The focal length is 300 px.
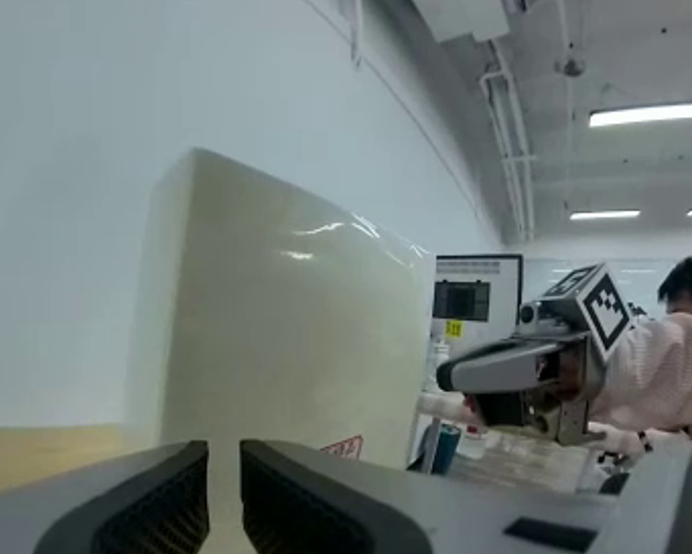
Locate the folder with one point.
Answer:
[293, 319]

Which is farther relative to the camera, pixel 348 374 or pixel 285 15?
pixel 285 15

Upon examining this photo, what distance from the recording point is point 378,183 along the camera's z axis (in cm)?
135.2

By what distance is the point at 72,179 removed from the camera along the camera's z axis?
1.190 feet

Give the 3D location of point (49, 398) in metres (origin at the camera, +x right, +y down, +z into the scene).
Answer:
(-0.464, 0.206, 0.316)

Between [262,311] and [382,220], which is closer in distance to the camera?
[262,311]

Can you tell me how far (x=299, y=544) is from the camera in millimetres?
67

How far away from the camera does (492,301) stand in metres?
1.124

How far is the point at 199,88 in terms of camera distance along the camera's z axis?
0.595 m

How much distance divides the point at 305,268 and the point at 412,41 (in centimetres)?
276.9

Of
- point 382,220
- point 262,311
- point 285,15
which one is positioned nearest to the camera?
point 262,311

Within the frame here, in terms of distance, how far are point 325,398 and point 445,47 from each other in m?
3.454

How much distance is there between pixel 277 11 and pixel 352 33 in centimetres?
52.7

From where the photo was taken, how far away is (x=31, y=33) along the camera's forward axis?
26.5 centimetres

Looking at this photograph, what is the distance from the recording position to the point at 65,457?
0.270m

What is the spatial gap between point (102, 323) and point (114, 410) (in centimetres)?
17.1

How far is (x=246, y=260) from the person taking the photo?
0.421ft

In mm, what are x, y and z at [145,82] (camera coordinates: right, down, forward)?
(-376, -419, 477)
